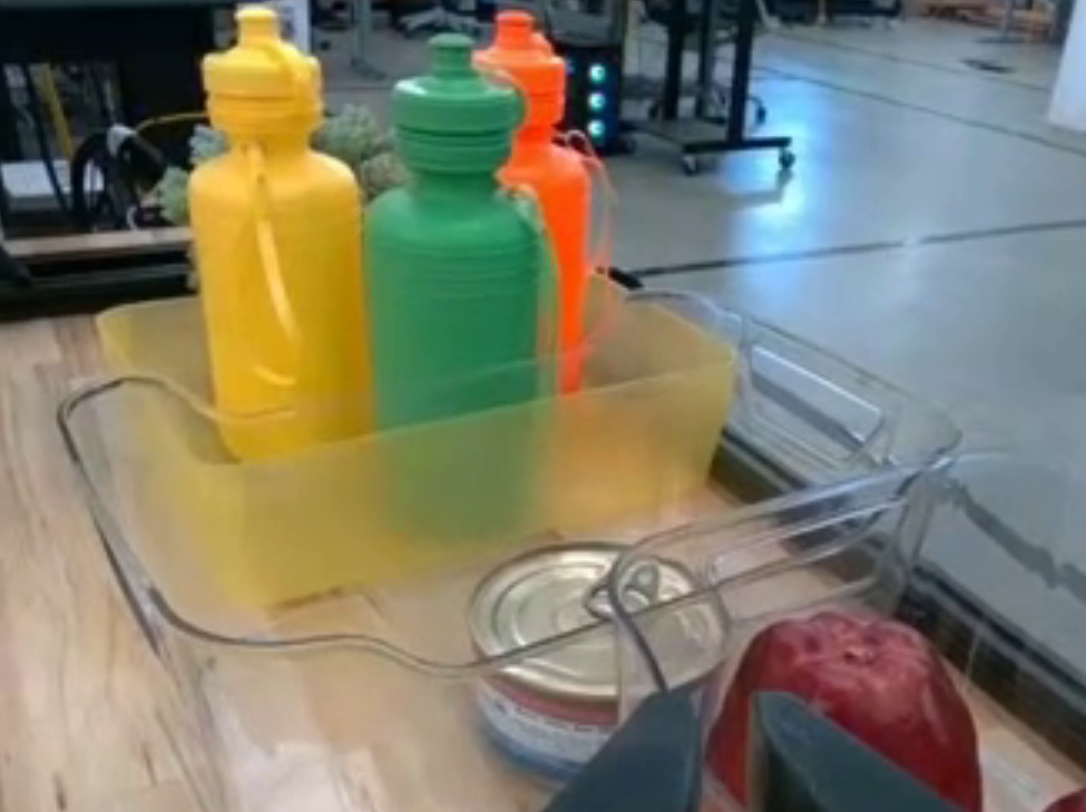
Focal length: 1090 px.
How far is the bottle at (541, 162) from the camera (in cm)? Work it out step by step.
Actual size ≈ 15.9 cm
Edge pixels: (507, 11), (584, 350)
Size in pixels = √((584 − 507)² + (350 − 11)²) = 348 px
Distance = focal length × actual size ÷ size in pixels = 1090 × 15.9 ÷ 348 = 49.8 cm
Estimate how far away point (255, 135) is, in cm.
44.6
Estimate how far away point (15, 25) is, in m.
0.995
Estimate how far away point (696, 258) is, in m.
3.746
